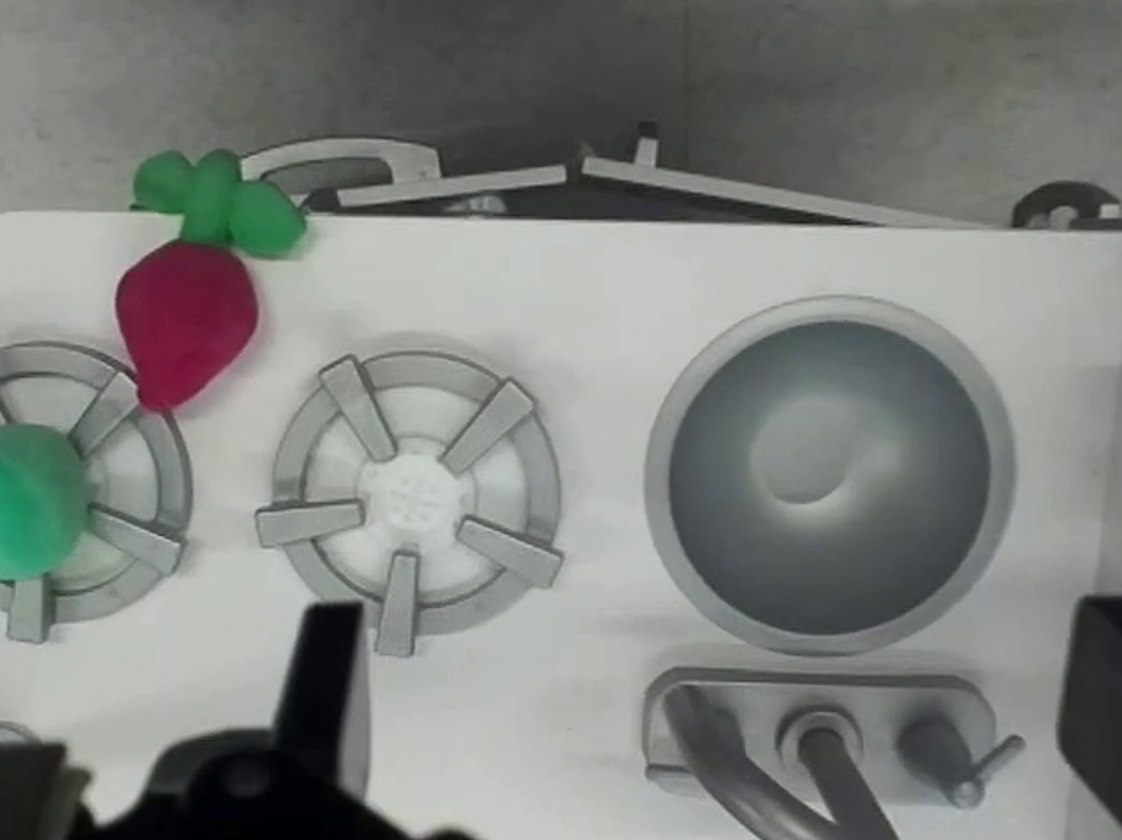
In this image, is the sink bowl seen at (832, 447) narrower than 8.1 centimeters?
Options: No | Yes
No
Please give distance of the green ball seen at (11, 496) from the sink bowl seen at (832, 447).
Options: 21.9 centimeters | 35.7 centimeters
35.7 centimeters
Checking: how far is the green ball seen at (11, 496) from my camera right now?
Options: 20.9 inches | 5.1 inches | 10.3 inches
20.9 inches
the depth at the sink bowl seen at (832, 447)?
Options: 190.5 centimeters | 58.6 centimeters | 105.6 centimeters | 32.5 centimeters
58.6 centimeters
